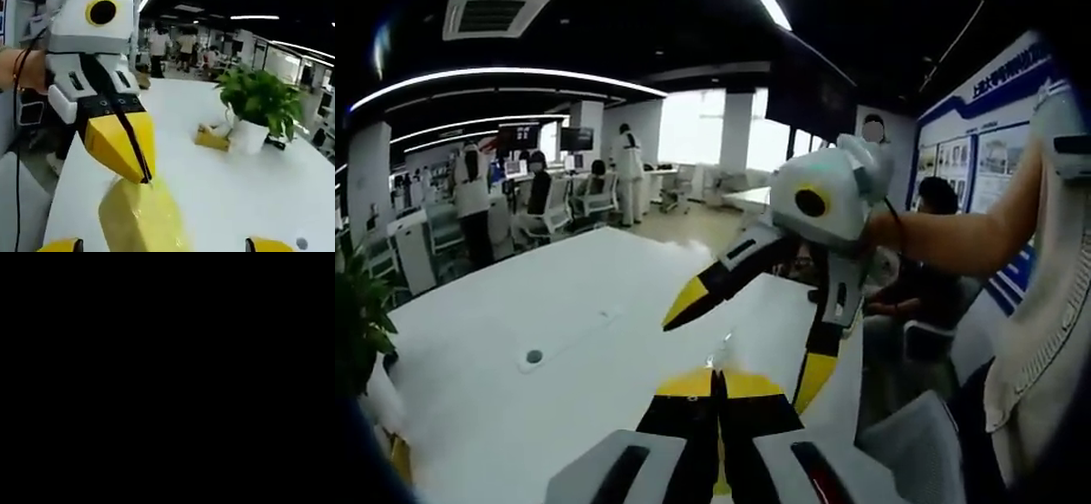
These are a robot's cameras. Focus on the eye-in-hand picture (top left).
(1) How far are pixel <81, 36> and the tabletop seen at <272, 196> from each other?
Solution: 59.4 centimeters
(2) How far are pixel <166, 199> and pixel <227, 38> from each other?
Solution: 640.9 centimeters
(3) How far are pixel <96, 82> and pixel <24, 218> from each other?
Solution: 36.4 centimeters
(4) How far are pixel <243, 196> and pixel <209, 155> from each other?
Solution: 20.8 centimeters
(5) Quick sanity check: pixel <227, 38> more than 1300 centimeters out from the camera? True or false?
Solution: false
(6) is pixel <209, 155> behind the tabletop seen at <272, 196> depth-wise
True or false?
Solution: true
